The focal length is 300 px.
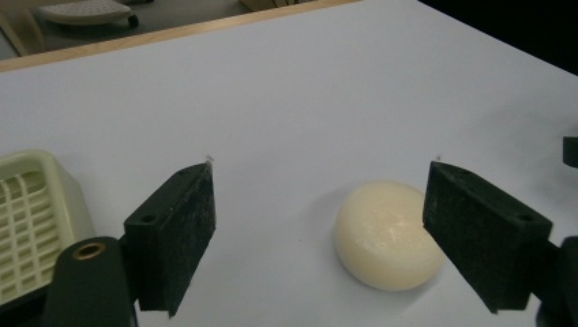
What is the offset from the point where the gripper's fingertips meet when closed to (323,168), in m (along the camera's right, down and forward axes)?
(0.019, -0.004, 0.128)

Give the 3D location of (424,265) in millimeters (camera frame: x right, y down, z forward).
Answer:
(75, 56, 162)

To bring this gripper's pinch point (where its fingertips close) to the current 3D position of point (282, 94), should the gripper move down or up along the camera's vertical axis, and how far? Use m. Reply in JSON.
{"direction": "up", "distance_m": 0.078}

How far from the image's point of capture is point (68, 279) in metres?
0.055

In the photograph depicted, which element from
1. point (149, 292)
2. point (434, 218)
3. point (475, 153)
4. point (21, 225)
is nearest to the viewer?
point (149, 292)

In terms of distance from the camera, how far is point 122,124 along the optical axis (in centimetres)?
26.2

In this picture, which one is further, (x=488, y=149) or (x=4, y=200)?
(x=488, y=149)

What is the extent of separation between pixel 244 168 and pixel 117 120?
0.129 metres

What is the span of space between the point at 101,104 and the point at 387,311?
295mm

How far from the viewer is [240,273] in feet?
0.599

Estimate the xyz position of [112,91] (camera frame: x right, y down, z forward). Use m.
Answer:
(-0.175, -0.071, 0.291)

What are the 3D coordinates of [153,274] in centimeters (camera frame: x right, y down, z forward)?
(-3.1, 2.5, 6.7)

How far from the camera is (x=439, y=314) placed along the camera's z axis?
0.173 m

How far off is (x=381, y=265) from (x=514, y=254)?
102mm

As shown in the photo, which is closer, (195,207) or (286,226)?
(195,207)

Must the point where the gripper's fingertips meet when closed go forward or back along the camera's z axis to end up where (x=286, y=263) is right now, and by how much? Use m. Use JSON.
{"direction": "forward", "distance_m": 0.075}

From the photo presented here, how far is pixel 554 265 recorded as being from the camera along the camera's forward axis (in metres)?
0.062

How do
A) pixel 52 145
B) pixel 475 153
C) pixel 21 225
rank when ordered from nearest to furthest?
pixel 21 225
pixel 52 145
pixel 475 153

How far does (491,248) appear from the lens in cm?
7.1

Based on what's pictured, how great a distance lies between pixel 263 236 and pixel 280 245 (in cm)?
1.3

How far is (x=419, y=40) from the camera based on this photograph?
0.401m

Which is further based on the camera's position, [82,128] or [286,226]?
[82,128]

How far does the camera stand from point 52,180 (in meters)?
0.182

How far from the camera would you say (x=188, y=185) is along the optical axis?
0.083 m

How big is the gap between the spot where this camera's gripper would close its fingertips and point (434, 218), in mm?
43

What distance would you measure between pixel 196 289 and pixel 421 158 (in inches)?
8.01

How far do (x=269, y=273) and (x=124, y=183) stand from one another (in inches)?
5.09
